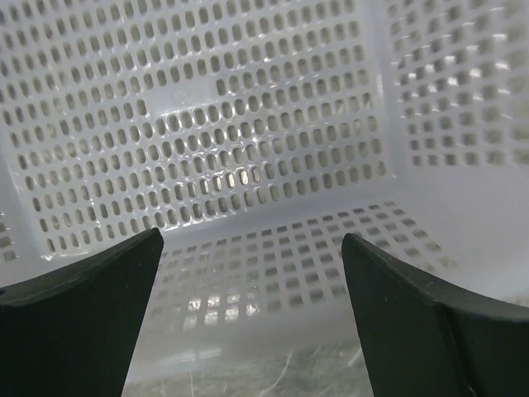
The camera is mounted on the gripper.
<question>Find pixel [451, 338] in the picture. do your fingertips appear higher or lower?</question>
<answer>In the picture, the fingertips appear higher than pixel [451, 338].</answer>
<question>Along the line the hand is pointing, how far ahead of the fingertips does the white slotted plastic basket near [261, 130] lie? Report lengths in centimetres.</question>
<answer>That'd be 10.7 centimetres.</answer>
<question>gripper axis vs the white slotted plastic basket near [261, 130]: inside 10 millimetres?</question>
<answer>No</answer>
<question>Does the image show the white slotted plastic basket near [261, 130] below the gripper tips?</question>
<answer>No.</answer>
